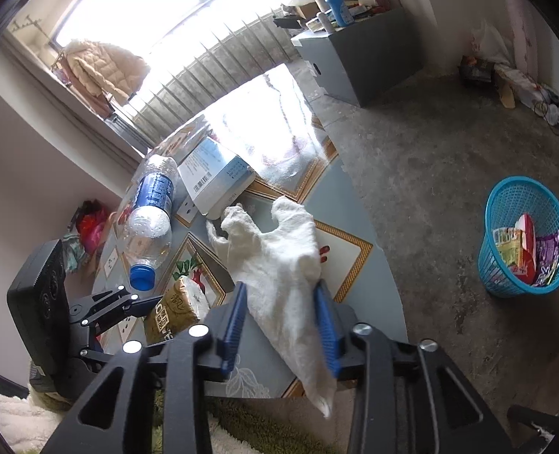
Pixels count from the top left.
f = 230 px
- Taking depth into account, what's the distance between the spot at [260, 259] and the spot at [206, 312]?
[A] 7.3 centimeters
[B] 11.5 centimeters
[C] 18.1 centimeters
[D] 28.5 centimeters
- A
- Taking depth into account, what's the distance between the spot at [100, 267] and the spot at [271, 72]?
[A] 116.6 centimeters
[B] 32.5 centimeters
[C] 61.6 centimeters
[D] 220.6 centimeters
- C
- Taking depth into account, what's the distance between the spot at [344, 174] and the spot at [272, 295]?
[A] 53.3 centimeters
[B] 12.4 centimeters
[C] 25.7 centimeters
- B
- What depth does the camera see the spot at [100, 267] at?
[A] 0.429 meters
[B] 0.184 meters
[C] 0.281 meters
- A
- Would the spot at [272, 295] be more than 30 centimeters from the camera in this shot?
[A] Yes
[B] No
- B
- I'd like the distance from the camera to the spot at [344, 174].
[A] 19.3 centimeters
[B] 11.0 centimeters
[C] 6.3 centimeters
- A
